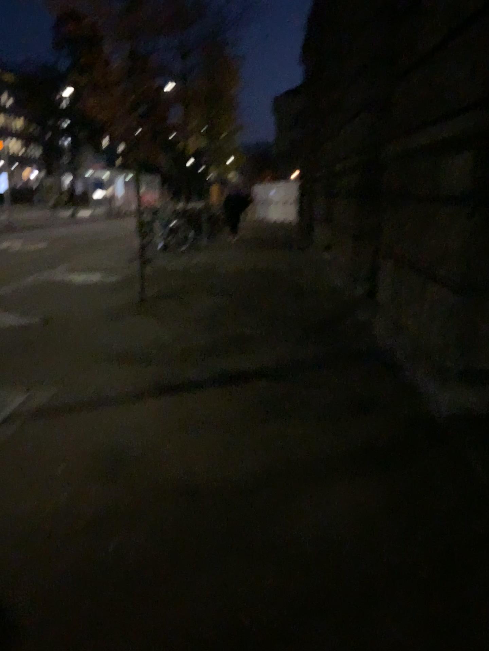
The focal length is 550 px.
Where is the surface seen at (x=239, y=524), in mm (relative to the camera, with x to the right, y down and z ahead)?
(-17, 840, 2230)

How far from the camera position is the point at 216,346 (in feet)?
15.8

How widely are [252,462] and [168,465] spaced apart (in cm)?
42

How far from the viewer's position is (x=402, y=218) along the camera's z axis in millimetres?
4531

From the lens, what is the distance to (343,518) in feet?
7.49

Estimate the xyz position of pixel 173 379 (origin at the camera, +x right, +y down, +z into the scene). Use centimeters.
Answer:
(-51, 44, 397)

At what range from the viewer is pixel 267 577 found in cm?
192

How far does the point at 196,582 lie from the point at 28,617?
54 centimetres

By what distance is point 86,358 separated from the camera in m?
4.45

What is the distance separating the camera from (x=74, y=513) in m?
2.29

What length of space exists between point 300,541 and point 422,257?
2446 mm

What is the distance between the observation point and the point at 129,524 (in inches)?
87.3

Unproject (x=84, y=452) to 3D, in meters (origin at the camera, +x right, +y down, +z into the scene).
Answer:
(-0.83, 0.70, 2.83)

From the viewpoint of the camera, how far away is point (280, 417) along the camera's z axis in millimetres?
3322

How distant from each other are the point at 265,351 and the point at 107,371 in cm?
133

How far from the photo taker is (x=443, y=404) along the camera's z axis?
3.42 meters

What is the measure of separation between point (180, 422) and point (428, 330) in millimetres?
1777
